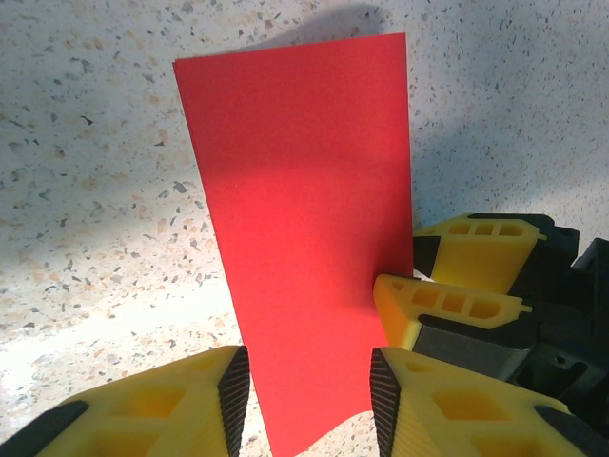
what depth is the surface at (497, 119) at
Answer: Roughly 8.7 in.
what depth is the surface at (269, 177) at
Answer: Roughly 5.7 in.
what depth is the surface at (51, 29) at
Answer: Roughly 4.0 in.
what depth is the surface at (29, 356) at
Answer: Roughly 4.6 in.
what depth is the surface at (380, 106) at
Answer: Roughly 6.3 in.
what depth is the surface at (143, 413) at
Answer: Roughly 2.7 in.
